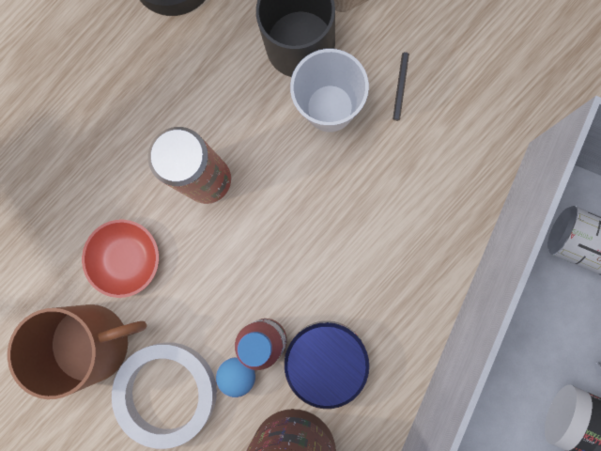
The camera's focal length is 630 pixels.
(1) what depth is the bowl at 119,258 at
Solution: The bowl at 119,258 lies at roughly 0.673 metres from the camera.
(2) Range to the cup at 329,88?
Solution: The cup at 329,88 lies at roughly 0.676 metres from the camera.
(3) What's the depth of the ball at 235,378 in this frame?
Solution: The range from the camera to the ball at 235,378 is 0.620 metres.
